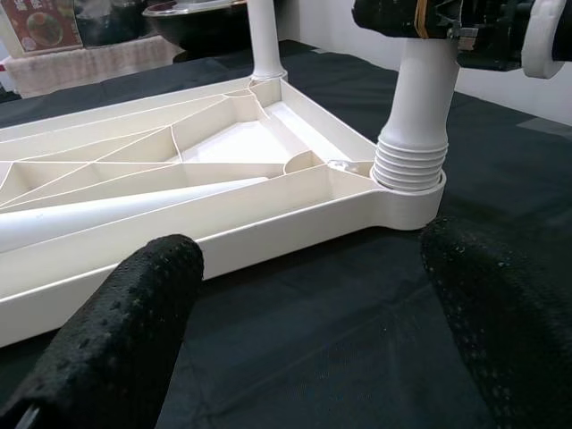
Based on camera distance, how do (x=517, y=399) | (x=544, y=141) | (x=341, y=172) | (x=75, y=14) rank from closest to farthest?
(x=517, y=399) → (x=341, y=172) → (x=544, y=141) → (x=75, y=14)

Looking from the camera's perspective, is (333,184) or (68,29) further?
(68,29)

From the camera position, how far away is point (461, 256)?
8.0 centimetres

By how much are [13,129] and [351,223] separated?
39.4cm

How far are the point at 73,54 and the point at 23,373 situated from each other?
1088 millimetres

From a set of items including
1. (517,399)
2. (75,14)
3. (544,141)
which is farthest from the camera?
(75,14)

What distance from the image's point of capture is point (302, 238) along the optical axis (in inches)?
9.88

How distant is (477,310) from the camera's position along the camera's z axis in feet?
0.245

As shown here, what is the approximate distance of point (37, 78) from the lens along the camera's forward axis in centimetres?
101.9

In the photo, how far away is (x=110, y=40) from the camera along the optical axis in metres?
1.051

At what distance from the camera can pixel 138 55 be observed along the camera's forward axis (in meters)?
1.091

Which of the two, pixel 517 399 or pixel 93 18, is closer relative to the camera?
pixel 517 399

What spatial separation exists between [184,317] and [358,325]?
5.35 inches

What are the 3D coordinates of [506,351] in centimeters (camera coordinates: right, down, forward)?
(4.1, 2.6, 6.7)

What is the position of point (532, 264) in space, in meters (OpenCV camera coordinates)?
(0.047, 0.010, 0.069)

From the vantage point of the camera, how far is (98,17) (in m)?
1.014

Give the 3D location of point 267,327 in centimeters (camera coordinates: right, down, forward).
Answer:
(-1.1, 6.5, 20.6)

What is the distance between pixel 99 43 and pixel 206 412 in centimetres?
116.6

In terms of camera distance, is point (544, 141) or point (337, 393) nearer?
point (337, 393)

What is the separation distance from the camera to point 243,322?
0.690 feet

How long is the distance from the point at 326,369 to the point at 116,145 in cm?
32.3

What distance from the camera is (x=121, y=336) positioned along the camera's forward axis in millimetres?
60

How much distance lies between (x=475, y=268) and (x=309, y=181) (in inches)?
8.37
